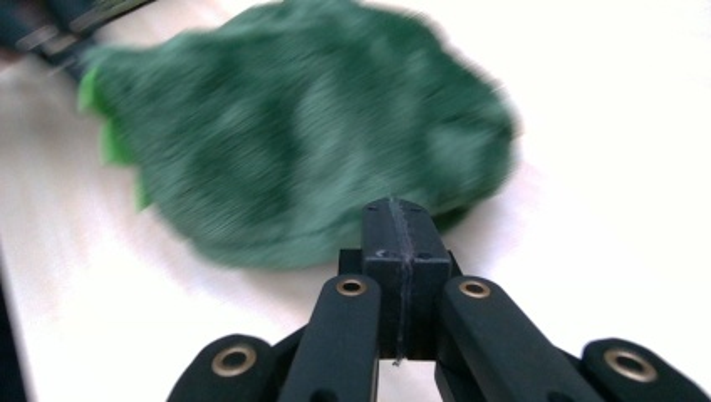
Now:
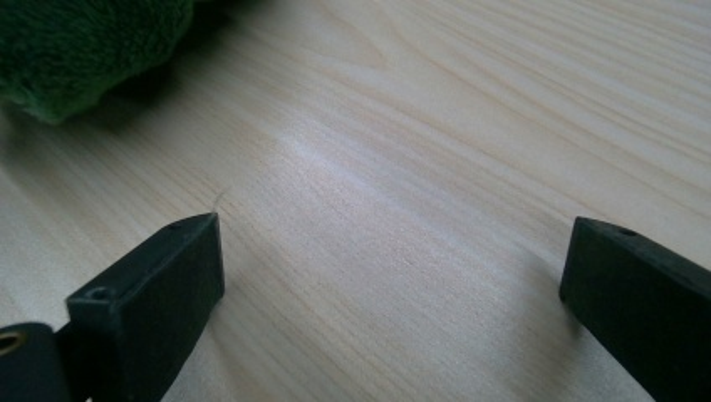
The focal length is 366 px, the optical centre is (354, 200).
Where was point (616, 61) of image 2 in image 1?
out of view
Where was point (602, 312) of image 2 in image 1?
on the gripper
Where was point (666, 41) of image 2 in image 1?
out of view
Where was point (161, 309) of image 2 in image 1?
on the gripper
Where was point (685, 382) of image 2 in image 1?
on the gripper
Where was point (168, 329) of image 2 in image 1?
on the gripper
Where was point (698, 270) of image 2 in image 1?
on the gripper
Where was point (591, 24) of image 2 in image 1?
out of view
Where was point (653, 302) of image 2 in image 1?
on the gripper
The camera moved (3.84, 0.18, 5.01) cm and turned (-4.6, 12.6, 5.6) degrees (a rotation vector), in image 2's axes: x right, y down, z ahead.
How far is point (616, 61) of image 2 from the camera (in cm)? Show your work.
In image 1: out of view, so can't triangulate
Depth ≈ 13.9 cm
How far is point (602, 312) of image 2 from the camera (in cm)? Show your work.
In image 1: it moves with the camera, so can't triangulate
Depth ≈ 7.2 cm
